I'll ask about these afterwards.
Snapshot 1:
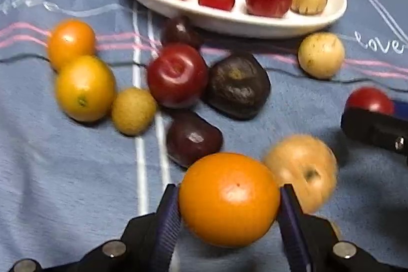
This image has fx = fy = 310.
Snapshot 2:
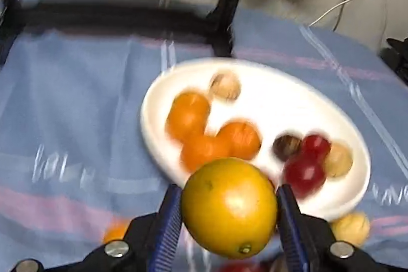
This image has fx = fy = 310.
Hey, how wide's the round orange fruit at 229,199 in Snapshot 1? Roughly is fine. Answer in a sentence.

For the round orange fruit at 229,199 in Snapshot 1, the width is 38 mm.

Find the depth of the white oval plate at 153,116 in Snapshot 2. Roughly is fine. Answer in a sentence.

The camera sees the white oval plate at 153,116 in Snapshot 2 at a depth of 298 mm.

